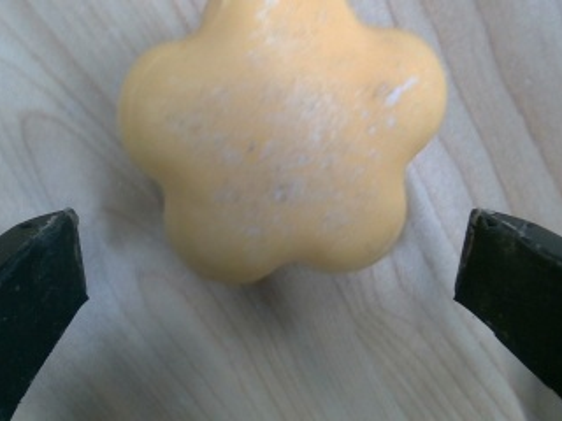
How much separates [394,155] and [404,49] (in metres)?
0.019

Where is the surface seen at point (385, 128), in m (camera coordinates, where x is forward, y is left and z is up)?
(0.073, -0.019, 0.015)

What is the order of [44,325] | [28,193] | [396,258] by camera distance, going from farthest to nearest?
[396,258]
[28,193]
[44,325]

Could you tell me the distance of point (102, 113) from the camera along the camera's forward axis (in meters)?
0.093

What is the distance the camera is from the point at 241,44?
2.57 inches

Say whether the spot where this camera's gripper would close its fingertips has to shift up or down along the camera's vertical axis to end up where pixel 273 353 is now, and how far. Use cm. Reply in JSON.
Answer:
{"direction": "down", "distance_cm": 3.8}

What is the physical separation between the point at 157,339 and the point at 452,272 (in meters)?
0.091

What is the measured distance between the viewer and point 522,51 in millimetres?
105

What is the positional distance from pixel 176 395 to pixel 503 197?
115 mm

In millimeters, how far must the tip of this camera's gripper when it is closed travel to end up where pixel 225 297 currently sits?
25

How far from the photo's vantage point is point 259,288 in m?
0.112

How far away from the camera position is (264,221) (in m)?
0.073

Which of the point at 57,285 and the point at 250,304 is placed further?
the point at 250,304

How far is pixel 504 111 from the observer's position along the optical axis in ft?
0.358

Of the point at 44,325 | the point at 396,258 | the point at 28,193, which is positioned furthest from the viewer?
the point at 396,258

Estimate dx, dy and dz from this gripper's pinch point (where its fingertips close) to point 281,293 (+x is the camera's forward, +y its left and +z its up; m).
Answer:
(0.001, -0.001, -0.018)

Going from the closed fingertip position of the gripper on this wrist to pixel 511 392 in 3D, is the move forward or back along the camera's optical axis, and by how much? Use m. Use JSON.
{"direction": "forward", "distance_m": 0.022}

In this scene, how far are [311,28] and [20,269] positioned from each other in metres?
0.065

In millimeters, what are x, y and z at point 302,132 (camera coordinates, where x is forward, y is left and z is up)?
(69, -4, 14)

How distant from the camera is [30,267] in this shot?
0.210 ft

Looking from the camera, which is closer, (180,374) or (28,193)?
(28,193)

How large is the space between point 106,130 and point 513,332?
0.101 m

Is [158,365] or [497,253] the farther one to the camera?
[158,365]

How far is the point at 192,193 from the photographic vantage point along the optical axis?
0.071 m

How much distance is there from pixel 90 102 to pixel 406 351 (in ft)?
0.389

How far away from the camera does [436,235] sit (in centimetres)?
11.6

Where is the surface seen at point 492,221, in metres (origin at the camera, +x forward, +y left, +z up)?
(0.079, -0.042, -0.002)
